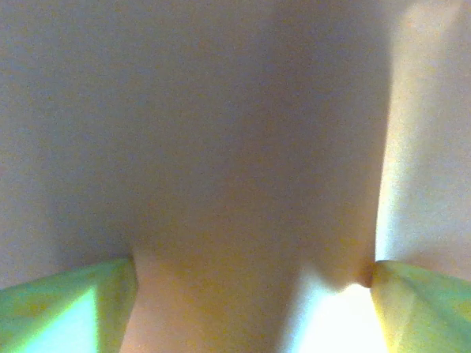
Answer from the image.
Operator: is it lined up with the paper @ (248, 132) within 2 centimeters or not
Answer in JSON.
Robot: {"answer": false}
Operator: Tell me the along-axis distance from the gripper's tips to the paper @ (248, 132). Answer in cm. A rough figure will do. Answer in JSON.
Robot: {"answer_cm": 1}
